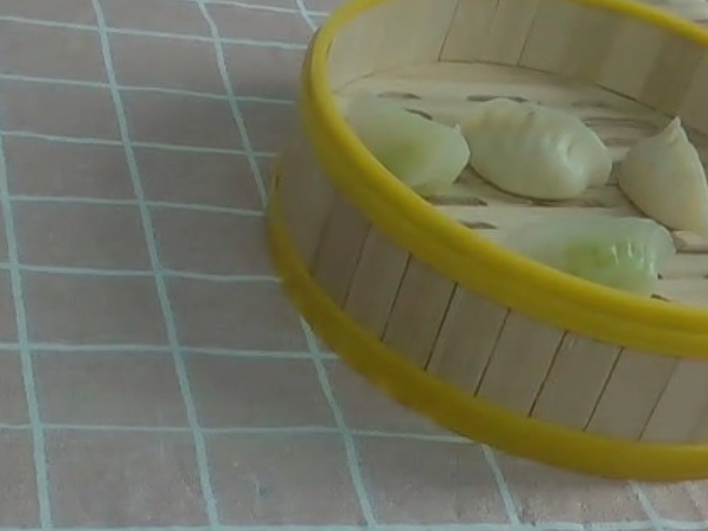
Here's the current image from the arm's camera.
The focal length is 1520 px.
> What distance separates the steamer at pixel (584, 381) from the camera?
approx. 48.2 cm
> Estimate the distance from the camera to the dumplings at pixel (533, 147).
approx. 56.8 cm
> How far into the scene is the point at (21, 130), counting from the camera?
approx. 58.8 cm
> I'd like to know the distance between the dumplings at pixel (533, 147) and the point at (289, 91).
approx. 14.0 cm
